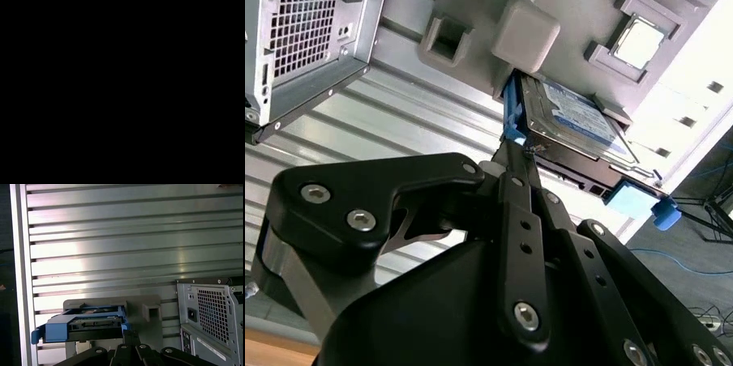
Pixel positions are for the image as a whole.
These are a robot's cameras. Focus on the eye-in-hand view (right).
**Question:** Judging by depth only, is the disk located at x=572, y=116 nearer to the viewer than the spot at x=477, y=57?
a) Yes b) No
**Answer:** a)

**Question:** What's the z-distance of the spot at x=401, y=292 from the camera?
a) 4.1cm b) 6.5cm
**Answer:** b)

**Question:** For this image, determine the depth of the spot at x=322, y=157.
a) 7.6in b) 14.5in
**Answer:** b)

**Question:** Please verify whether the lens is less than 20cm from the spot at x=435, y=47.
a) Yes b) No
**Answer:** b)

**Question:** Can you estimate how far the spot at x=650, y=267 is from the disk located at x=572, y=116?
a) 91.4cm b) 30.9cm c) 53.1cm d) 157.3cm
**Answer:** d)

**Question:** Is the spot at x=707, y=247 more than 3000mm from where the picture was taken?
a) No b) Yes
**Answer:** a)

